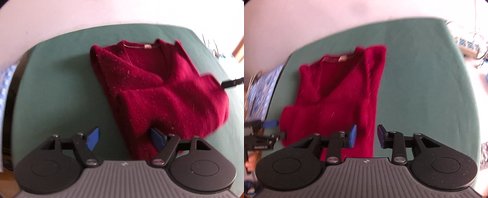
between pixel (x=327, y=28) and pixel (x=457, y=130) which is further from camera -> It would be pixel (x=327, y=28).
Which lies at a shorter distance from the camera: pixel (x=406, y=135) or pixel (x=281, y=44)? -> Should be pixel (x=406, y=135).
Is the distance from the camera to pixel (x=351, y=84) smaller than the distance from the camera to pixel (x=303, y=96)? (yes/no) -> Yes.
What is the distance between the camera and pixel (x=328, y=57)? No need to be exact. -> I'd say 331 millimeters.
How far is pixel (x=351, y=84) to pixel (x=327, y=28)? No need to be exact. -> Approximately 330 millimeters.
